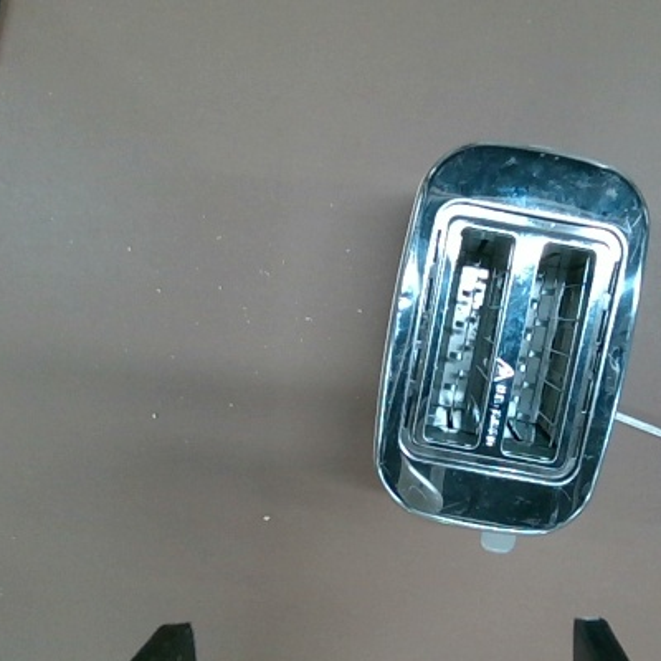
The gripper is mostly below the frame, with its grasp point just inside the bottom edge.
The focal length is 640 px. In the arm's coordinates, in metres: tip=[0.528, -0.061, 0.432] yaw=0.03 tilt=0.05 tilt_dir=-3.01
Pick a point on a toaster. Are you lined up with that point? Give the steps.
Toaster: at (509, 356)
Spot straight below the gripper: (424, 443)
Offset right in the image: about 0.056 m
Offset up in the image: about 0.056 m
Image right, in the arm's axes = (cos(yaw), sin(yaw)) = (cos(0.03), sin(0.03)) = (1.000, 0.030)
Image up, in the arm's axes = (-sin(yaw), cos(yaw)) = (-0.030, 1.000)
Move = offset right * image right + offset up * image up = 0.056 * (1.000, 0.030) + 0.056 * (-0.030, 1.000) = (0.054, 0.058) m
Target = tip + move = (0.528, -0.061) + (0.054, 0.058) = (0.582, -0.003) m
Length of the move = sqrt(0.054^2 + 0.058^2) = 0.079 m
Lined up (within 0.02 m)? 0.079 >= 0.02, so no
